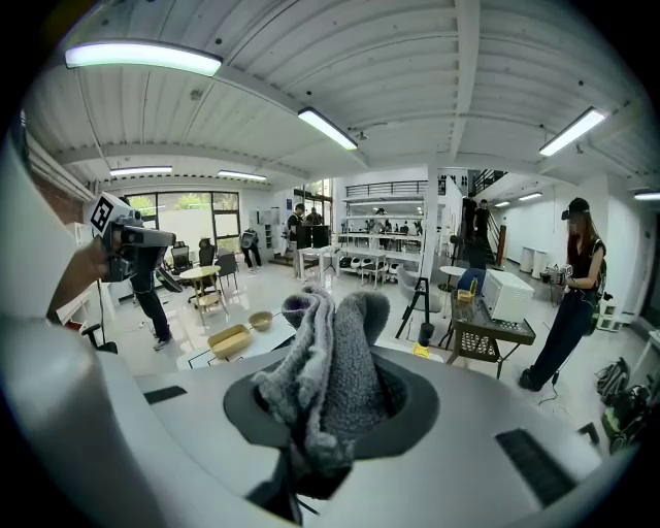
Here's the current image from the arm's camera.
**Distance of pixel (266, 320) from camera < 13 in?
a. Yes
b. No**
b

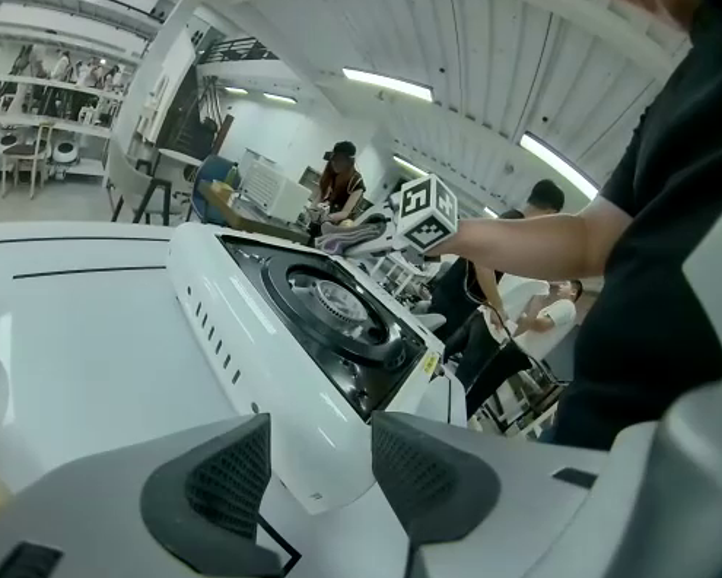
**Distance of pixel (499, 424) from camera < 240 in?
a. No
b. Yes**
b

